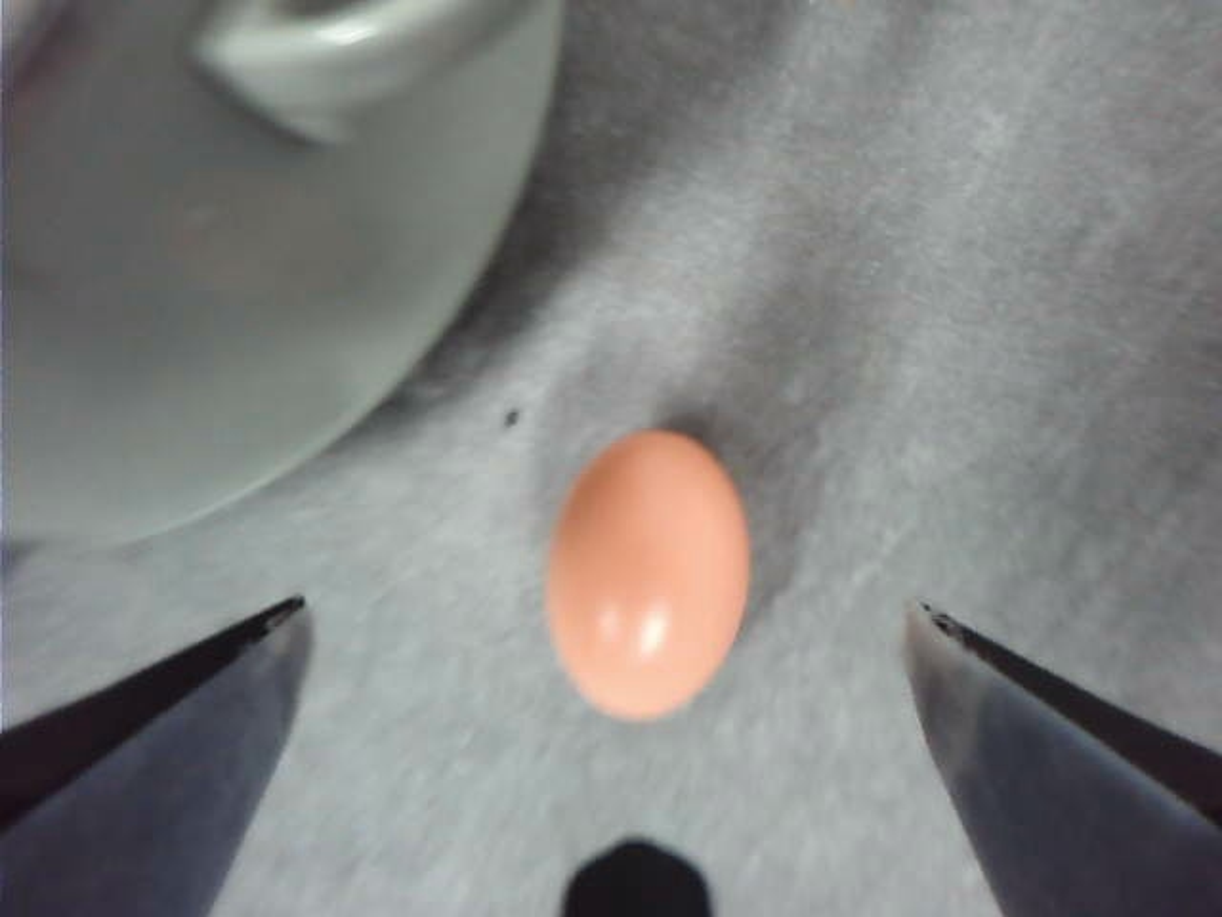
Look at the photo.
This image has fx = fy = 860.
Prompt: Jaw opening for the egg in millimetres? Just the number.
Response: 42

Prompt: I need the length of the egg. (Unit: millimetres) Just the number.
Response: 60

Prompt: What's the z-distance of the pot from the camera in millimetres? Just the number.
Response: 121

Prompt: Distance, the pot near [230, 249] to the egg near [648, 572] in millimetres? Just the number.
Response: 93

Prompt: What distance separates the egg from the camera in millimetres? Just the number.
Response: 169

